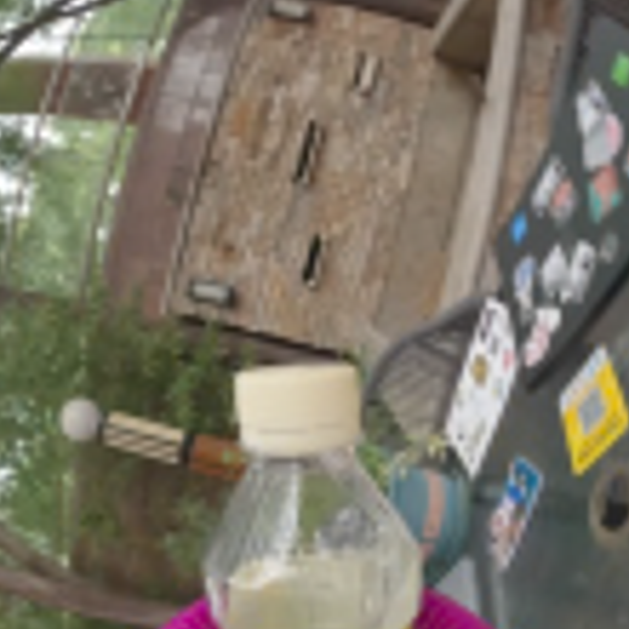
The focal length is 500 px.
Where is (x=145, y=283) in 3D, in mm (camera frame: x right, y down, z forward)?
(-1149, -239, 3292)

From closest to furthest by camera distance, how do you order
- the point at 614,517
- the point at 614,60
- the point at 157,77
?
the point at 614,517 < the point at 614,60 < the point at 157,77

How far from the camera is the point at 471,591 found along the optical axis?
1.543ft

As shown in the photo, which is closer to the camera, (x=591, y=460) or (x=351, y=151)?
(x=591, y=460)

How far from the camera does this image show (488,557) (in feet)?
1.586

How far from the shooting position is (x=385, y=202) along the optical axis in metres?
3.302

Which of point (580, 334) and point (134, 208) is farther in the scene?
point (134, 208)

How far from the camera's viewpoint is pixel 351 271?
3340mm

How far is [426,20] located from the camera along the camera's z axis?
121.50 inches

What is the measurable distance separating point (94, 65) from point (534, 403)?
355.8cm

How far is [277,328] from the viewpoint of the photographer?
336.0cm

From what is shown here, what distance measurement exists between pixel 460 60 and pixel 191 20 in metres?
1.901

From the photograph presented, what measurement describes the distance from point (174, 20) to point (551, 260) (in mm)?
3503

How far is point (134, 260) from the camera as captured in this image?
10.738ft

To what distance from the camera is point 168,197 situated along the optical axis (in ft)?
10.631

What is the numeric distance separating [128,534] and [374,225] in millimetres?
2611

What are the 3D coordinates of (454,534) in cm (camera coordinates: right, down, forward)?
(16.5, 25.2, 52.6)

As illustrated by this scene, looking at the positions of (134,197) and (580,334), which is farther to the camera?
(134,197)

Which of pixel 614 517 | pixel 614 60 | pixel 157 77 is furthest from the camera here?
pixel 157 77

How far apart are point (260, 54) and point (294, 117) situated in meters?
0.552

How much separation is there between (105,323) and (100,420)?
0.624 m

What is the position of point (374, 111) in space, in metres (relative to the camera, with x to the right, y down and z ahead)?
(0.407, -1.411, 3.232)

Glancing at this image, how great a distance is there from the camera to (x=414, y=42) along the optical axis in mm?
3171
